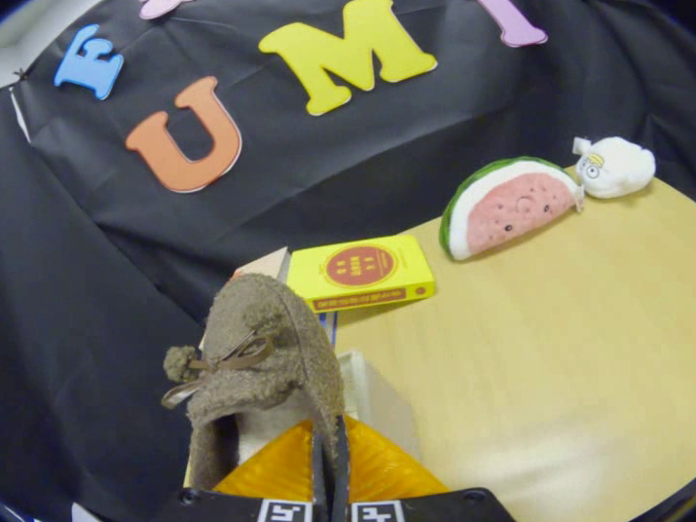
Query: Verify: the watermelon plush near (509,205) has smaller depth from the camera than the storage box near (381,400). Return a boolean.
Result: false
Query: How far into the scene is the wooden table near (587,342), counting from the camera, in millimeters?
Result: 305 millimeters from the camera.
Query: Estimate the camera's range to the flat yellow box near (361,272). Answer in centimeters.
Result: 56.1 centimeters, roughly.
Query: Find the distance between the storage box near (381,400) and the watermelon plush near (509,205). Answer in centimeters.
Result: About 43.1 centimeters apart.
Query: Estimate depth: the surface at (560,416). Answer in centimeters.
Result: Close to 24.6 centimeters.
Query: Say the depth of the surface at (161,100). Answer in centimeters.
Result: Around 63.3 centimeters.
